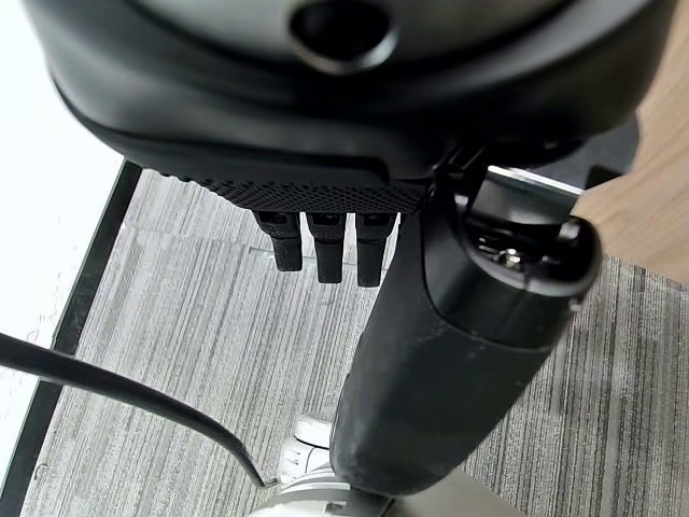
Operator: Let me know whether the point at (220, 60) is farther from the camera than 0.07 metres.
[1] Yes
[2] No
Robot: 2
